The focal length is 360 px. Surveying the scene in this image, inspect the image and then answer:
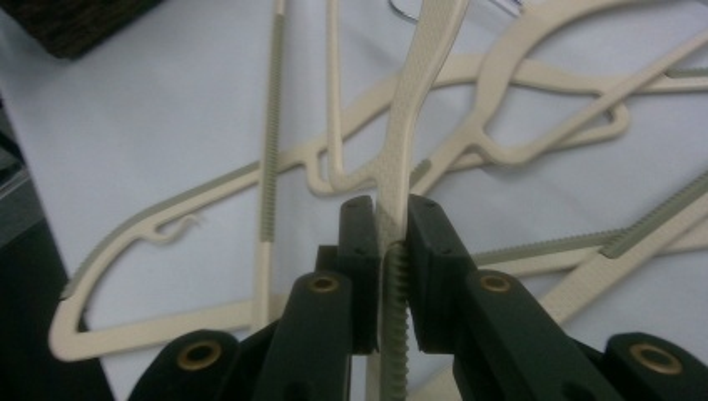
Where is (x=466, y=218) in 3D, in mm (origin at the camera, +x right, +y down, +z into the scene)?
(52, 8, 167)

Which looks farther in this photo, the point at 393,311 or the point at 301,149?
the point at 301,149

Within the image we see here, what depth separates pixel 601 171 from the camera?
0.538ft

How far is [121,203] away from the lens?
208 mm

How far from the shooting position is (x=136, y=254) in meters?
0.19

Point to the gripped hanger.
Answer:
[408,126]

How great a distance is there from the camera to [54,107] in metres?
0.25

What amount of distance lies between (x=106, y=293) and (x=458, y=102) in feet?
0.68

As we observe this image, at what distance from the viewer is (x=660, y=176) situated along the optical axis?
0.520ft

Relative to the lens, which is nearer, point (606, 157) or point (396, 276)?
point (396, 276)

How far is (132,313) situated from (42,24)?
0.22 m

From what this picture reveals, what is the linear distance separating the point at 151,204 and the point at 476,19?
0.22 meters

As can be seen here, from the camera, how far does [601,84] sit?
18.0 centimetres

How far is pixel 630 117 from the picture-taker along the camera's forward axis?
0.17m

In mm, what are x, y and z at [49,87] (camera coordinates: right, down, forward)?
(-223, -83, 265)

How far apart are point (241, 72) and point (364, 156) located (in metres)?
0.11

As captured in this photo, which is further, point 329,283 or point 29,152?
point 29,152

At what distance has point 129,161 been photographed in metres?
0.22
